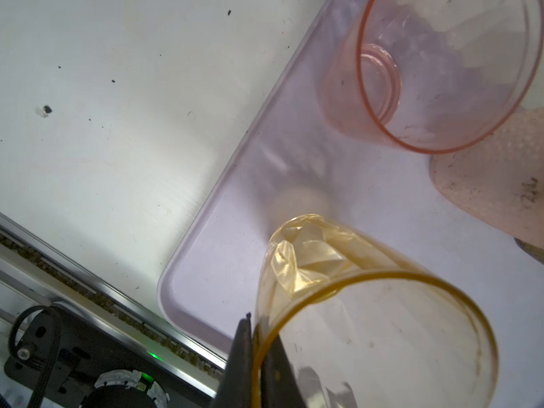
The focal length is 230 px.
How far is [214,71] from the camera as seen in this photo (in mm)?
154

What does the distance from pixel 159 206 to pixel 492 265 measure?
279 millimetres

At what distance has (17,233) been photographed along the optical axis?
0.550ft

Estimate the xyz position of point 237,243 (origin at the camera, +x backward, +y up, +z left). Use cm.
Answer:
(-18.0, -2.9, 2.8)

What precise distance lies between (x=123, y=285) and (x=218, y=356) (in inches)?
4.31

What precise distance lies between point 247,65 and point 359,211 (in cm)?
13.1

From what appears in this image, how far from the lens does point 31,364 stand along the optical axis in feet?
0.572

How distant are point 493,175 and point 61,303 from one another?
31.0 cm

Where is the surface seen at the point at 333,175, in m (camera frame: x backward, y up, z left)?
(-0.178, 0.020, -0.046)

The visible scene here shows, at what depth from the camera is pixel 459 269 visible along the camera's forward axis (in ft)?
0.684

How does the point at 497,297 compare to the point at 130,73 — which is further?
the point at 497,297

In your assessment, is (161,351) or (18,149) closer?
(18,149)

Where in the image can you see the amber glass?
(371, 318)

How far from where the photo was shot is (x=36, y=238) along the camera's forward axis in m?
0.166

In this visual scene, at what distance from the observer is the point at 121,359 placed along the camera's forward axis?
19.0cm

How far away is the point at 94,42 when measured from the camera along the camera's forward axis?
0.465ft

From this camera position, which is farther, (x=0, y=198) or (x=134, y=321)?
(x=134, y=321)

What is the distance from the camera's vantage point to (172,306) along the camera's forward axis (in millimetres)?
184
